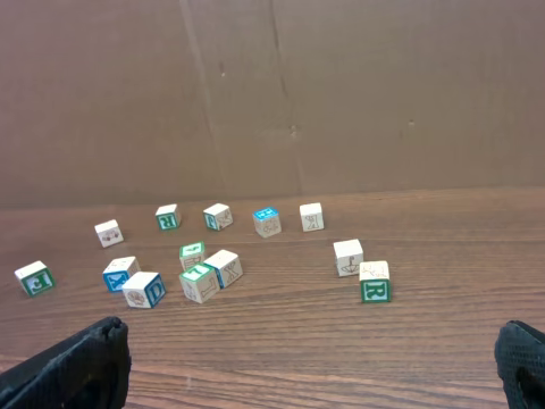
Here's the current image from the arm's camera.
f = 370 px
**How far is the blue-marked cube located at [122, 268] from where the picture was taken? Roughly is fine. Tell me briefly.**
45 centimetres.

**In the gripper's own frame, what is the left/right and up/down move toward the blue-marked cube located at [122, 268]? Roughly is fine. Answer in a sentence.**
It's 25 centimetres left and 19 centimetres down in the gripper's frame.

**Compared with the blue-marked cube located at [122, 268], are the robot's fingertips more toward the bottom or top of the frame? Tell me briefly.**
The robot's fingertips are nearer the bottom of the frame than the blue-marked cube located at [122, 268].

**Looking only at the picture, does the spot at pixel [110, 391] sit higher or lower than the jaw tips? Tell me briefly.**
The spot at pixel [110, 391] is lower in the picture.

